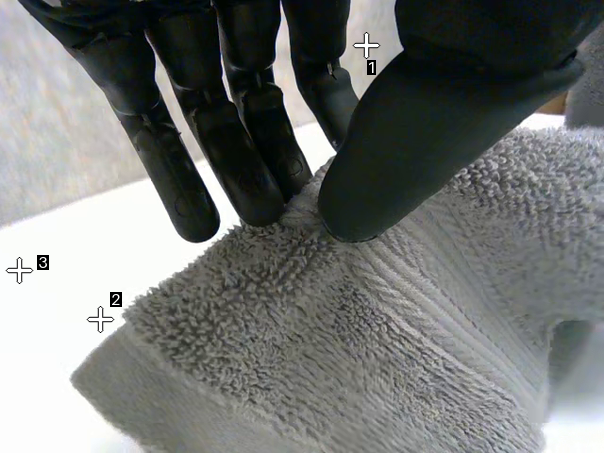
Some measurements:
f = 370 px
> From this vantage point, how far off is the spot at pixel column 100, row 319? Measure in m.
Roughly 0.325 m.
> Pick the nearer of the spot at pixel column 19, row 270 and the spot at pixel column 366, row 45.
The spot at pixel column 19, row 270 is nearer the lens.
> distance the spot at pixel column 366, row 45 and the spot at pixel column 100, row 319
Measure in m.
My estimate is 0.856 m.
